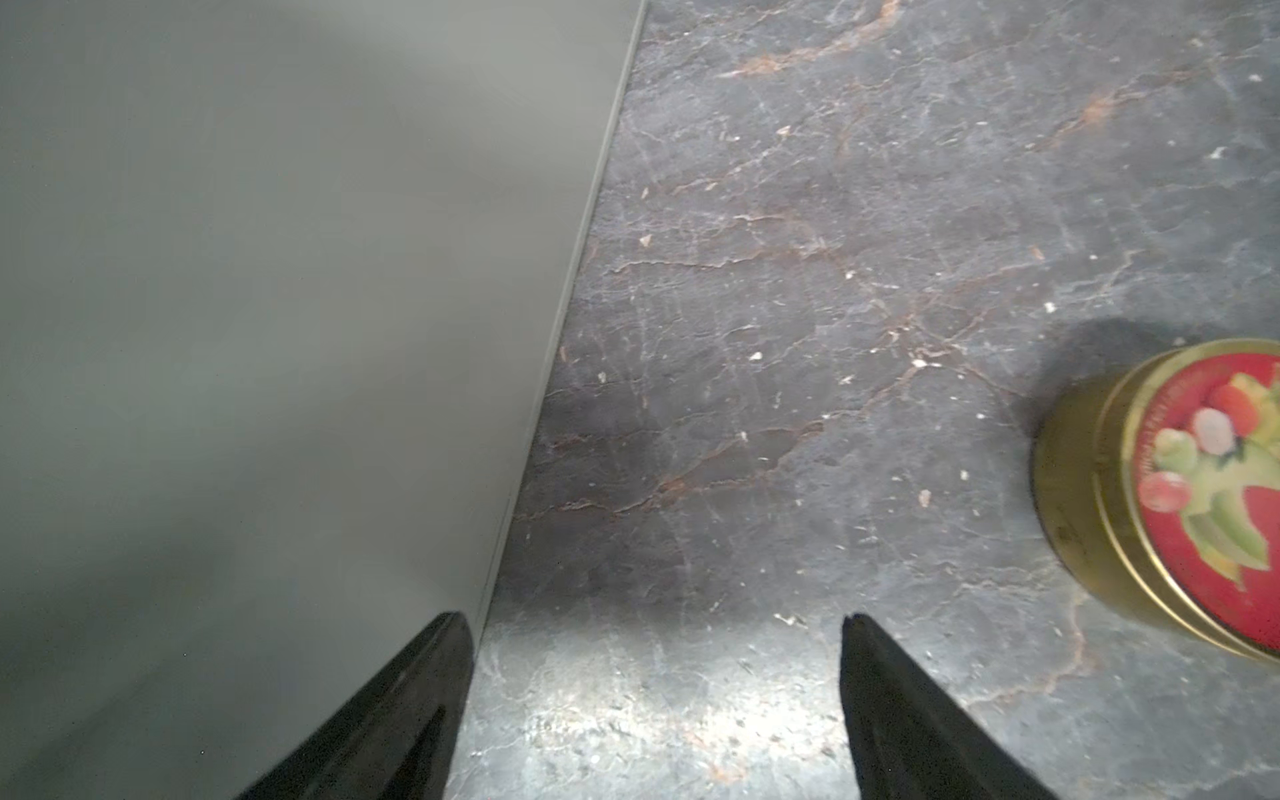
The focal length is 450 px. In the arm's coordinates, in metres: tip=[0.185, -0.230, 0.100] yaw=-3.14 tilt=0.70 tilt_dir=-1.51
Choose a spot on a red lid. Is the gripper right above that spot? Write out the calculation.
Red lid: pixel (1180, 490)
Where the gripper would land: (654, 571)
Offset right in the picture ≈ 0.174 m
Offset up in the picture ≈ 0.030 m
Picture right, in the arm's axes = (cos(yaw), sin(yaw)) = (cos(-3.14), sin(-3.14)) = (-1.000, -0.002)
Picture up, in the arm's axes = (-sin(yaw), cos(yaw)) = (0.002, -1.000)
Move = offset right × picture right + offset up × picture up = 0.174 × (-1.000, -0.002) + 0.030 × (0.002, -1.000) = (-0.174, -0.030) m
New position = tip + move = (0.185, -0.230) + (-0.174, -0.030) = (0.011, -0.260) m
Length of the move = √((-0.174)² + (-0.030)²) = 0.177 m
Lined up (within 0.02 m)? 0.177 ≥ 0.02, so no
